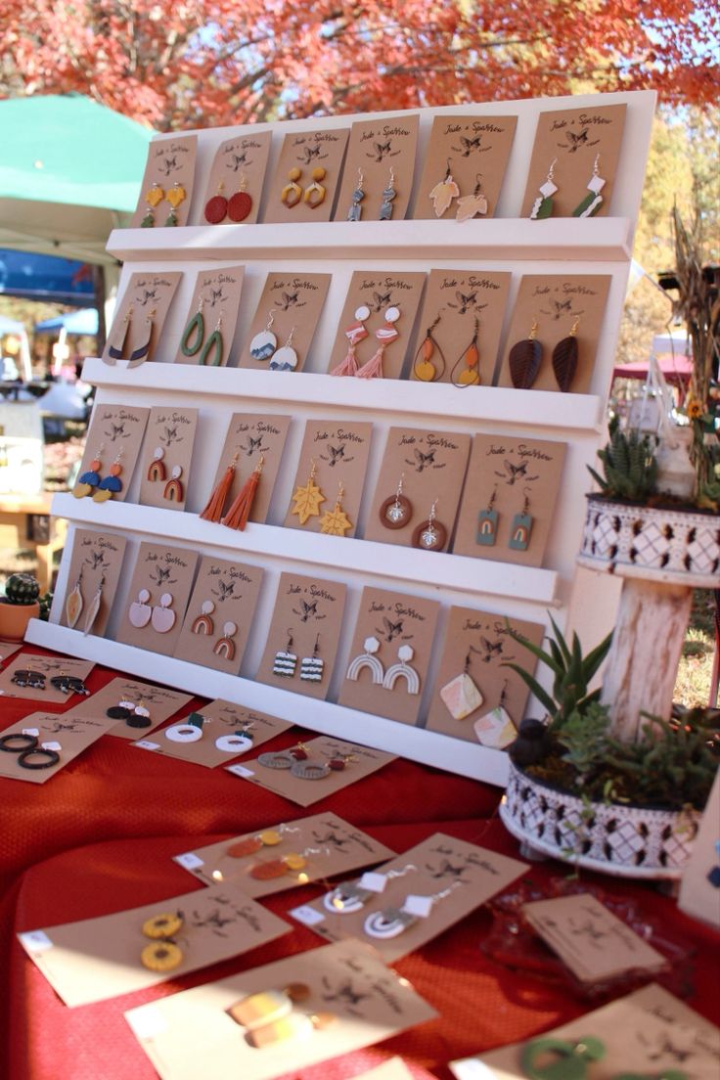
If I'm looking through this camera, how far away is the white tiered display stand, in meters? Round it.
1.4
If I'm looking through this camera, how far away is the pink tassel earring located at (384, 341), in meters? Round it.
1.4
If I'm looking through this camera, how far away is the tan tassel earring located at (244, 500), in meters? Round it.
1.4
